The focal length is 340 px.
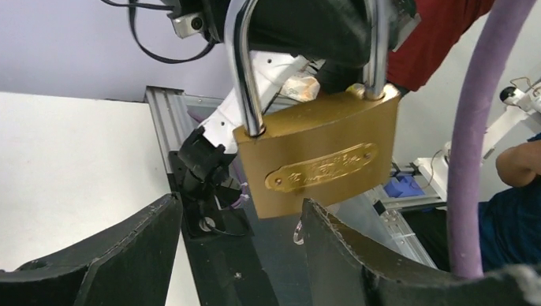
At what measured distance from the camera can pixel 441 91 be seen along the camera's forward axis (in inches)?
89.43

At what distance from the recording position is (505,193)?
988 mm

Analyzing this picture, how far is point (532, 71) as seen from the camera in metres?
1.703

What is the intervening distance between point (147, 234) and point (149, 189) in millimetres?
549

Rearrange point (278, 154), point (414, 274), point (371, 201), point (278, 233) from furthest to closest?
point (371, 201), point (278, 233), point (278, 154), point (414, 274)

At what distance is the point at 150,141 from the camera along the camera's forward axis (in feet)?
2.290

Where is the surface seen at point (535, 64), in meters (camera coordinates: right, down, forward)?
(1.259, -0.421, 1.695)

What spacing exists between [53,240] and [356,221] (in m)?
0.622

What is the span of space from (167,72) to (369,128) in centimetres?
74.0

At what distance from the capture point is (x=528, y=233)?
88.3cm

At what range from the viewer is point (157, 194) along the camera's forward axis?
24.31 inches

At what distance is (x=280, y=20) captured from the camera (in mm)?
140

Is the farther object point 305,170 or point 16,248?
point 16,248

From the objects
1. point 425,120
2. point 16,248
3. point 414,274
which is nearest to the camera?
point 414,274

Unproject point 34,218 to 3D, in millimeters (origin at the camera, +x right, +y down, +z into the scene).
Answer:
(-358, 98, 491)

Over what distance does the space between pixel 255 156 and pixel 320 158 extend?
2.5cm

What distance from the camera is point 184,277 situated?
0.535 m

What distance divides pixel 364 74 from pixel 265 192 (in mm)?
59

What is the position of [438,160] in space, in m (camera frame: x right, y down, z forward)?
(0.495, 0.023, 1.033)

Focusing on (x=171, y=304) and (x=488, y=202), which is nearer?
(x=171, y=304)

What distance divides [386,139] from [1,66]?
0.770m

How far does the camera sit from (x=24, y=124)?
59.2 cm

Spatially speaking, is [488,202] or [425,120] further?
[425,120]
